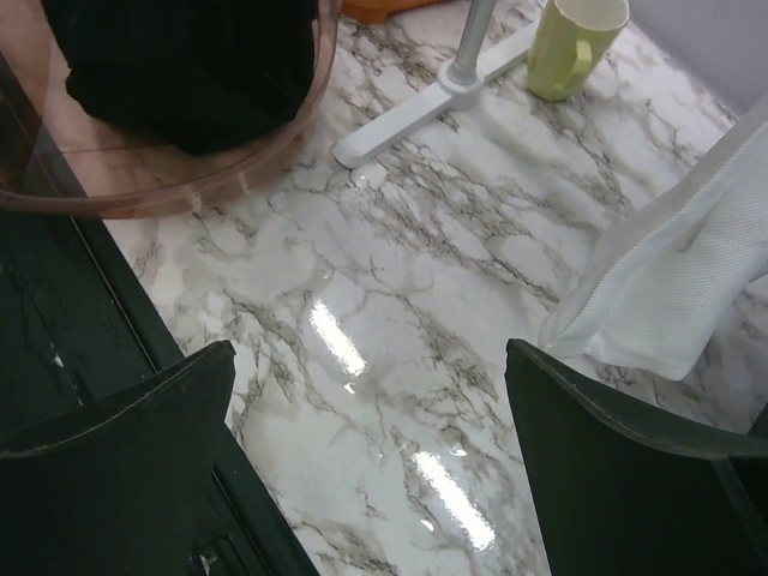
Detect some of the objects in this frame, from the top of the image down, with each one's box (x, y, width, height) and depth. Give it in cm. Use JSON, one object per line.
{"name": "green mug", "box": [528, 0, 102, 102], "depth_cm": 48.5}
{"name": "black cloth", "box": [42, 0, 275, 155], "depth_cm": 40.8}
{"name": "white metal stand", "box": [331, 0, 207, 168], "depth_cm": 53.8}
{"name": "clear plastic container", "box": [0, 0, 341, 218], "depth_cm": 49.0}

